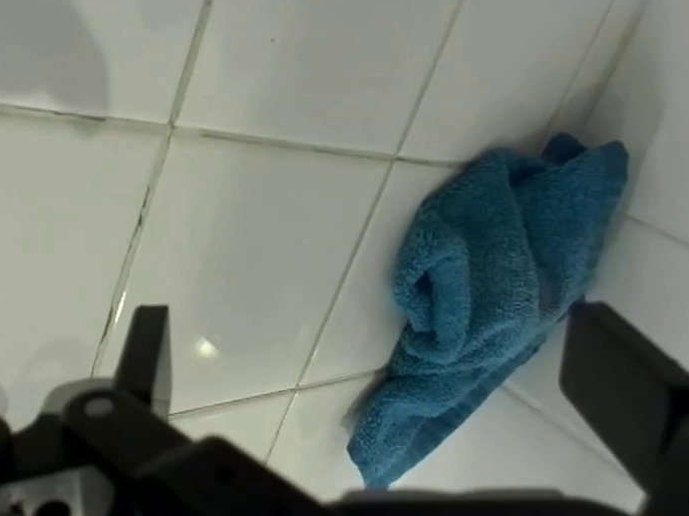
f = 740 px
**Question:** Give me the depth of the crumpled blue cloth at pixel column 481, row 280. (Unit: centimeters) Answer in JSON.
**Answer:** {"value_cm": 33}

**Question:** Give me the depth of the point at column 434, row 404. (Unit: centimeters) Answer in JSON.
**Answer:** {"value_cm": 38}

**Question:** Give me the depth of the point at column 443, row 382. (Unit: centimeters) Answer in JSON.
**Answer:** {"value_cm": 37}

**Question:** Give me the depth of the point at column 561, row 111. (Unit: centimeters) Answer in JSON.
**Answer:** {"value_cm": 36}

**Question:** Give me the depth of the point at column 152, row 24. (Unit: centimeters) Answer in JSON.
**Answer:** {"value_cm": 18}

**Question:** Give me the depth of the point at column 672, row 17. (Unit: centimeters) Answer in JSON.
**Answer:** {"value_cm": 36}

**Question:** what is distance of the point at column 430, row 118 to the camera
(Unit: centimeters) Answer in JSON.
**Answer:** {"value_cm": 29}

**Question:** Give me the range from the camera to the point at column 178, row 267. (Unit: centimeters) Answer in JSON.
**Answer:** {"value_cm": 23}

